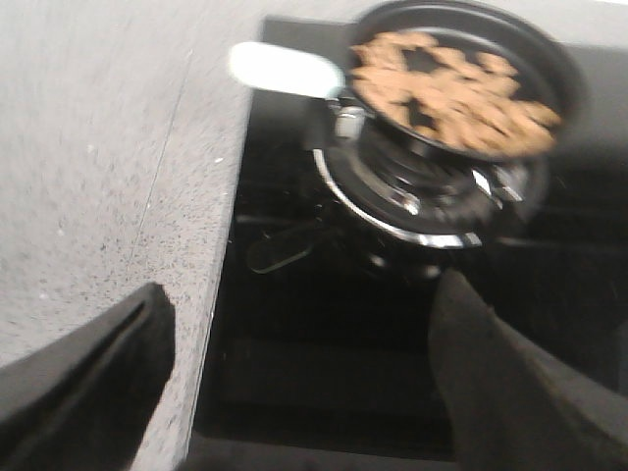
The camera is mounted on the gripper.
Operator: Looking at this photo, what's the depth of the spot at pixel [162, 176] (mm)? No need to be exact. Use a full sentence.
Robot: Measured from the camera, the spot at pixel [162, 176] is 364 mm away.
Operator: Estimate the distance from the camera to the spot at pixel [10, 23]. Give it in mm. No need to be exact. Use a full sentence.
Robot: The depth at the spot at pixel [10, 23] is 449 mm.
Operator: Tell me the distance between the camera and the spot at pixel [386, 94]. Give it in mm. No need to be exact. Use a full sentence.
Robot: Seen from the camera, the spot at pixel [386, 94] lies at a depth of 330 mm.
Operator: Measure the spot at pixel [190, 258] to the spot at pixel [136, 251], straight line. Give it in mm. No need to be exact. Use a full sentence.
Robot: The straight-line distance between the spot at pixel [190, 258] and the spot at pixel [136, 251] is 36 mm.
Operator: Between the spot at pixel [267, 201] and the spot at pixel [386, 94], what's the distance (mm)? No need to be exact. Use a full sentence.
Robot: The spot at pixel [267, 201] and the spot at pixel [386, 94] are 114 mm apart.
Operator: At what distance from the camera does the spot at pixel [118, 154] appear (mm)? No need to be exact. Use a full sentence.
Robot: In camera coordinates, the spot at pixel [118, 154] has a depth of 371 mm.
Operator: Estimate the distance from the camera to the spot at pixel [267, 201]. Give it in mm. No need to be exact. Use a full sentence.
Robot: Seen from the camera, the spot at pixel [267, 201] lies at a depth of 356 mm.
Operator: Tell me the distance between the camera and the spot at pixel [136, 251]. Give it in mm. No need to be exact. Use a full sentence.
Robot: The spot at pixel [136, 251] has a depth from the camera of 326 mm.
